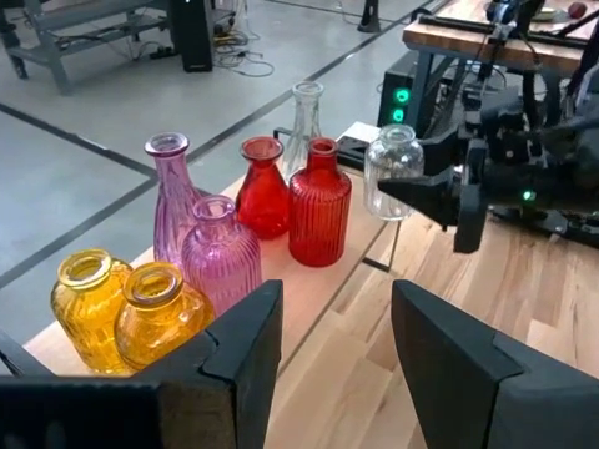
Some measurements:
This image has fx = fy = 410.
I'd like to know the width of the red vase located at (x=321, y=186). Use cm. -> 5.4 centimetres
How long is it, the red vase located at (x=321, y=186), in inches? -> 5.1 inches
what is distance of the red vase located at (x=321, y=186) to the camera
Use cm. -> 36.6 centimetres
